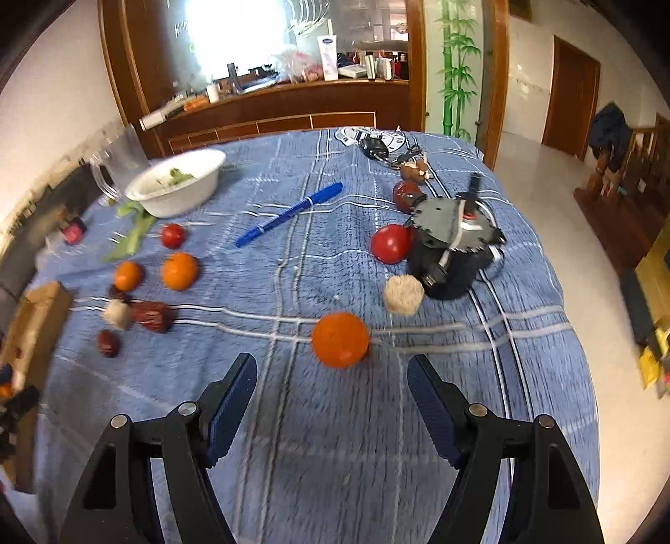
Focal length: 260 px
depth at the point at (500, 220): 21 cm
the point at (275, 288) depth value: 20 cm
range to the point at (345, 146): 36 cm
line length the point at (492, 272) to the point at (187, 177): 39 cm
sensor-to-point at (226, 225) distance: 26 cm
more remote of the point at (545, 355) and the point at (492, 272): the point at (492, 272)
